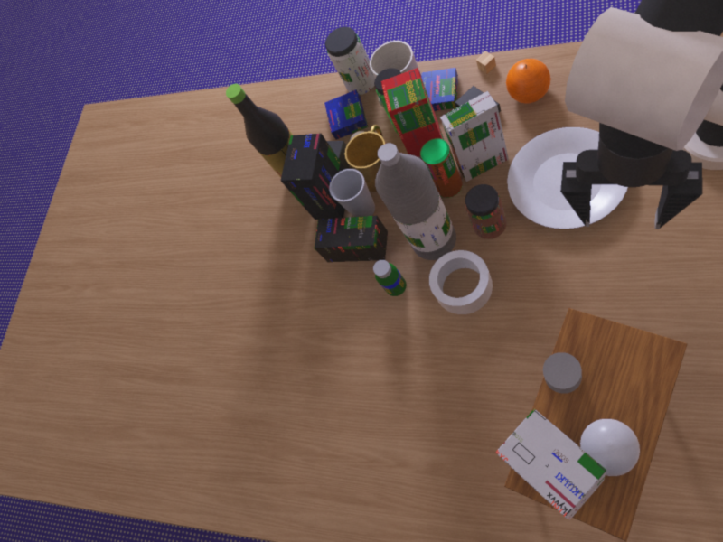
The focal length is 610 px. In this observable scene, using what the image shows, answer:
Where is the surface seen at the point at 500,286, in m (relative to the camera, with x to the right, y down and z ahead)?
(0.249, 0.028, 1.090)

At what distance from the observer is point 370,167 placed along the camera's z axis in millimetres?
1172

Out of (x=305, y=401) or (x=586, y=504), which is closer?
(x=586, y=504)

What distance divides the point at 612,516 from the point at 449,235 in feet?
1.770

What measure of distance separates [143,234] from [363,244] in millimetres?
595

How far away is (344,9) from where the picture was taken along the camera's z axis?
234.6 cm

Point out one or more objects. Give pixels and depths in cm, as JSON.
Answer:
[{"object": "jar", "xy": [350, 60], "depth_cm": 126.1}, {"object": "bottle", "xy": [262, 128], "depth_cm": 113.4}, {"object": "box", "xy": [352, 238], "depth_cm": 114.6}, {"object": "cup", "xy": [348, 189], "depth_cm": 121.7}]

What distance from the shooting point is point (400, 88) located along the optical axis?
3.510 feet

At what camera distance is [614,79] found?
20.14 inches

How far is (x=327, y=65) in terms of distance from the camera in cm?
226.4

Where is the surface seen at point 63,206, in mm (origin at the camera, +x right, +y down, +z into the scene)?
(-762, -165, 1552)

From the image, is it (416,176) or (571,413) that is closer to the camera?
(571,413)

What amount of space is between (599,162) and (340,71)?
78.8 centimetres

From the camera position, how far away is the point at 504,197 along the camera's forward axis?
1153 millimetres

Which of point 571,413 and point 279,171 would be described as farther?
point 279,171

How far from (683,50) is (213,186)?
1.101 meters

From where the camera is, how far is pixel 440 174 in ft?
3.647

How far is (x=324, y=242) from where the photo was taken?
1.163 meters
